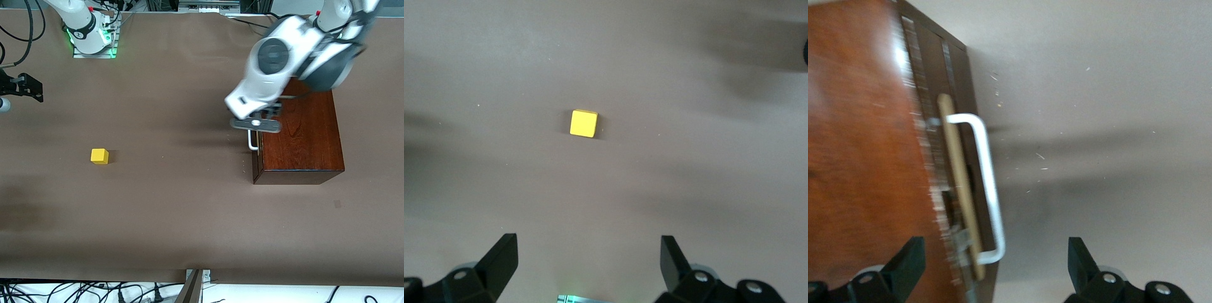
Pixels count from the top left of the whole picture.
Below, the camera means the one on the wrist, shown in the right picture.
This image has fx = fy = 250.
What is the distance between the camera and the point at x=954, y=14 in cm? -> roughly 35.3 cm
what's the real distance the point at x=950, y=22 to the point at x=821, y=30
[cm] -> roughly 21.9 cm
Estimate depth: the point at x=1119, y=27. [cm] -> roughly 34.6 cm
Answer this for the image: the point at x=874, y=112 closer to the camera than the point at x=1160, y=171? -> yes
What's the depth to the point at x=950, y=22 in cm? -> roughly 35.6 cm
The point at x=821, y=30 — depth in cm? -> roughly 17.0 cm
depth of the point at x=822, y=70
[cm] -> roughly 17.7 cm
